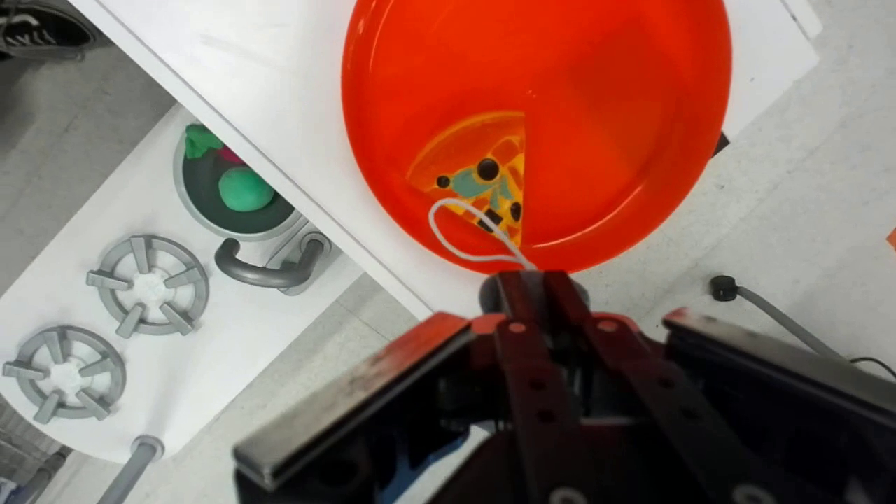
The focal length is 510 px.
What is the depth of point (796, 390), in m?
0.101
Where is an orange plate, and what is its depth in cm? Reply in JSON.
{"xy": [602, 71], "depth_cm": 25.3}
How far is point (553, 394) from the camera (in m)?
0.095
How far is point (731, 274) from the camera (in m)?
1.171
